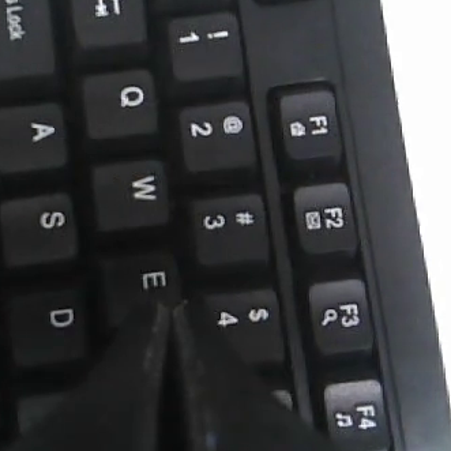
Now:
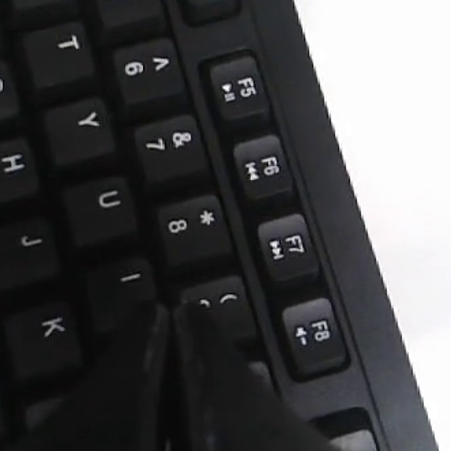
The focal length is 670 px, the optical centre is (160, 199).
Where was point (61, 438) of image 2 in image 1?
on the gripper
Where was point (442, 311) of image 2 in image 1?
out of view
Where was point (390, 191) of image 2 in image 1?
out of view
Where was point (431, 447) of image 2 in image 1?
out of view
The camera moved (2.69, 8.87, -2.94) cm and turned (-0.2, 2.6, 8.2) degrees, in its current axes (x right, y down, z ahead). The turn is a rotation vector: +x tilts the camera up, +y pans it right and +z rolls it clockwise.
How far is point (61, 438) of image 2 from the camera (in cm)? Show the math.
Same point in image 1: it moves with the camera, so can't triangulate
Depth by eye: about 7.2 cm
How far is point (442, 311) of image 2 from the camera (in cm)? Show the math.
Same point in image 1: out of view, so can't triangulate
Depth by eye: about 17.1 cm
